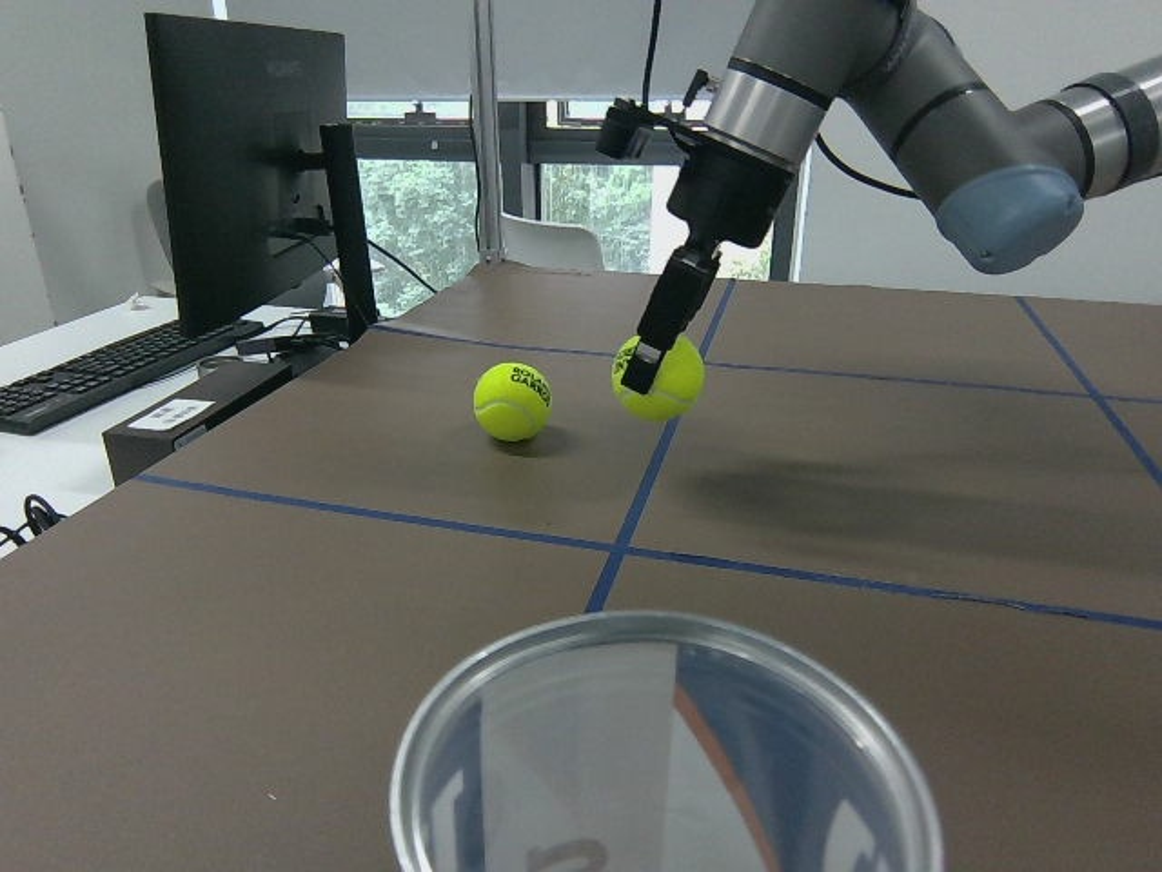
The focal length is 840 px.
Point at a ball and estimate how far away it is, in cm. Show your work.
Position in the image: (511, 398)
Edge pixels: (512, 362), (512, 440)
Apparent size = 440 - 362 = 78 px
Real size ≈ 6.7 cm
Distance = focal length * real size / apparent size = 840 * 6.7 / 78 = 72.2 cm
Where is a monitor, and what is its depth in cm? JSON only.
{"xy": [260, 171], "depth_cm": 98.4}
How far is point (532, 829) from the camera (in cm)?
18.9
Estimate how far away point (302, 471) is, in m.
0.69
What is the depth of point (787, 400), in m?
0.83
